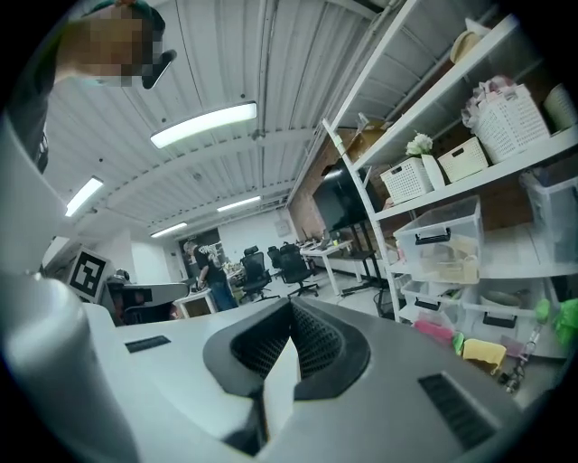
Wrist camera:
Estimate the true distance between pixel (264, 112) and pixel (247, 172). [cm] 152.2 cm.
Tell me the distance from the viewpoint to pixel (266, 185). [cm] 401.5 cm.
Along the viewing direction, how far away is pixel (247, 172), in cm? 297.3 cm.
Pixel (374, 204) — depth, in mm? 1082 mm.
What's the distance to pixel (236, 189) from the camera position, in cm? 354.8 cm.
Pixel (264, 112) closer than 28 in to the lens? No.
